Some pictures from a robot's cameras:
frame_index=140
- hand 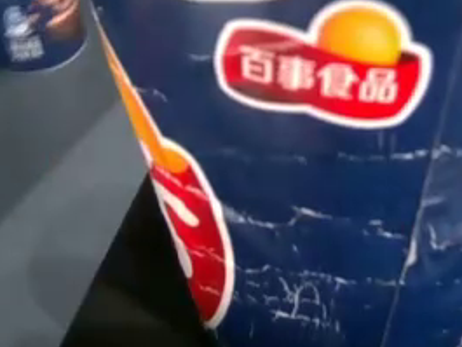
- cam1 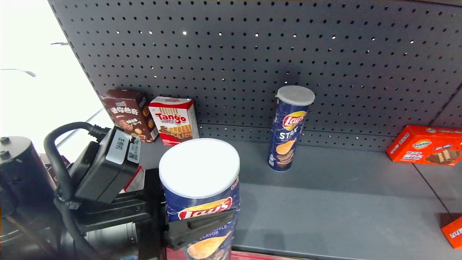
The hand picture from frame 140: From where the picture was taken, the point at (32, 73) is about 0.342 metres away.
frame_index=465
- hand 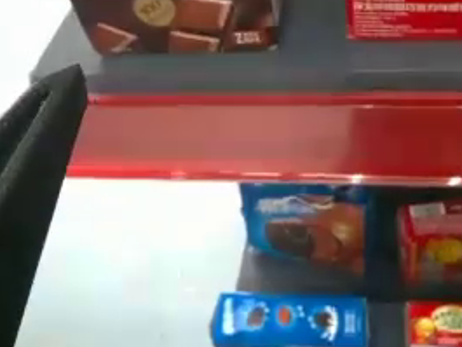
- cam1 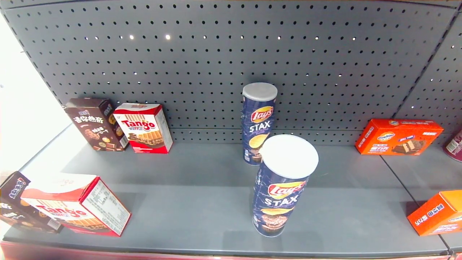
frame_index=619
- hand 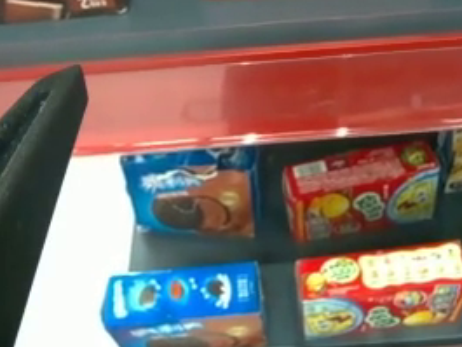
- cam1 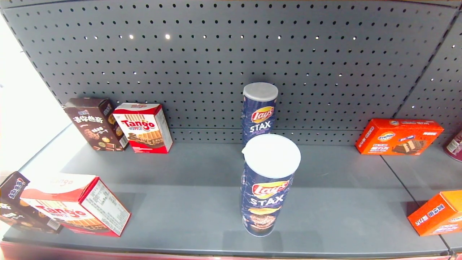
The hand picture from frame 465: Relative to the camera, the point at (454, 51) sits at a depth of 0.200 metres.
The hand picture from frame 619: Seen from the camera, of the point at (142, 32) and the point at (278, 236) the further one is the point at (278, 236).
